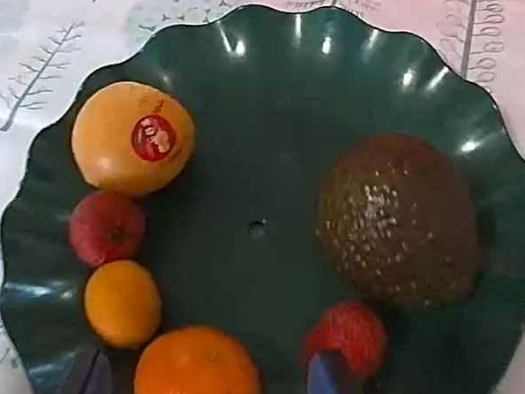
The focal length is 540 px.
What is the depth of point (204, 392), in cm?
18.0
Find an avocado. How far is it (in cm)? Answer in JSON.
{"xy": [395, 219], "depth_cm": 17.8}
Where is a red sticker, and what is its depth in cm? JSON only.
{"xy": [153, 138], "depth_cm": 22.9}
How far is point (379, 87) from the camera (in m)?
0.252
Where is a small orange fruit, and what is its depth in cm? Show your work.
Location: (123, 303)
Opposite edges: (122, 260), (122, 349)
Size in the image = 349 − 260 = 89 px
True size ≈ 3.7 cm
Distance from the camera = focal length × true size ÷ size in the image = 540 × 3.7 ÷ 89 = 22.4 cm
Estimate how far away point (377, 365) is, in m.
0.184
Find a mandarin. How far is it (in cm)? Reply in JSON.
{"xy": [198, 387], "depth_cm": 18.0}
